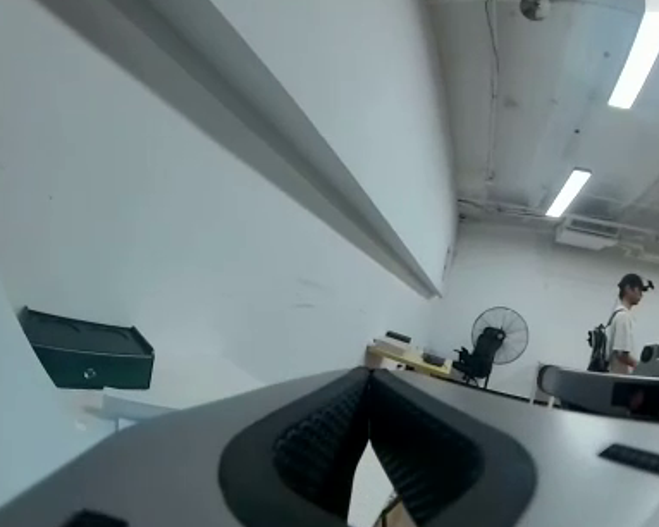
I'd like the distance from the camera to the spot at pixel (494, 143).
~2.57 m
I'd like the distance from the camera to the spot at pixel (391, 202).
~1.31 m
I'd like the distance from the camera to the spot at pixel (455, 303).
~4.06 m
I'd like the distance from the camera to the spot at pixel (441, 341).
~4.01 m
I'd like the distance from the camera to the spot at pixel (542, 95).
~1.69 m
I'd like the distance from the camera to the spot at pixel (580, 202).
~2.87 m
